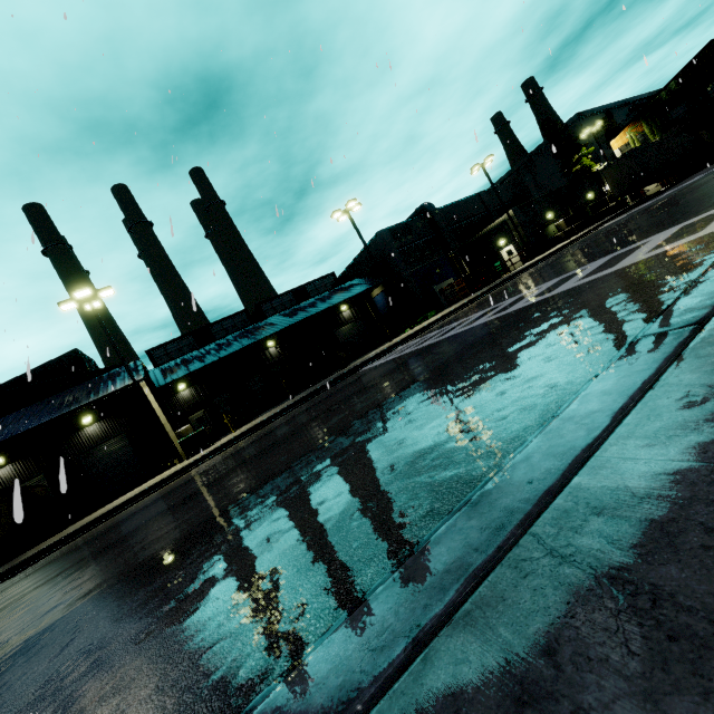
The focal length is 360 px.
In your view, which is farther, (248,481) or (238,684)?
(248,481)

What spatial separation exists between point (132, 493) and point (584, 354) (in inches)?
724

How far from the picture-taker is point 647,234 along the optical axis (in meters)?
9.12

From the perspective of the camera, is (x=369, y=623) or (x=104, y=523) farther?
(x=104, y=523)

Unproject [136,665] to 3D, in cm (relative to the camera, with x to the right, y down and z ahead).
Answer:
(-141, 197, 228)

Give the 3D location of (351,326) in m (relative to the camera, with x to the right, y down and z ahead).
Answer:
(-0.58, -3.56, 41.41)

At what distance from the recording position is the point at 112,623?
10.5 feet

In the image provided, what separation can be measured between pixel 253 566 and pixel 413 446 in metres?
1.67

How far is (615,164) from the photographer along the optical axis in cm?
2950

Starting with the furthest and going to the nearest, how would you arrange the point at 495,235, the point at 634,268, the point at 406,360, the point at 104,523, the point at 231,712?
the point at 495,235 → the point at 104,523 → the point at 406,360 → the point at 634,268 → the point at 231,712

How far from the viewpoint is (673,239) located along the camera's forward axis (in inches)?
260

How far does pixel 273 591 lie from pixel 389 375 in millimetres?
7593

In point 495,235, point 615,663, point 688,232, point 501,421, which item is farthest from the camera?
point 495,235

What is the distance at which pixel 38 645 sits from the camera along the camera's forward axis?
12.1ft

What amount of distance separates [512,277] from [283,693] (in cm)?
2641

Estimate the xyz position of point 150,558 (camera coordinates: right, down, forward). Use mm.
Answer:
(-2699, 2626, 4656)

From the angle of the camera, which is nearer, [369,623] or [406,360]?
[369,623]

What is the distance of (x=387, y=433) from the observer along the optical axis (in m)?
4.34

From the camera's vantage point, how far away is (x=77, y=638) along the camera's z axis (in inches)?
129

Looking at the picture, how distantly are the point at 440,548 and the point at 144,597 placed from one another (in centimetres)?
348

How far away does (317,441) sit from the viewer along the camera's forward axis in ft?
20.4

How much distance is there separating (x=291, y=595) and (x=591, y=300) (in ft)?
18.1

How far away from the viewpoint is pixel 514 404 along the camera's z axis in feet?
10.1
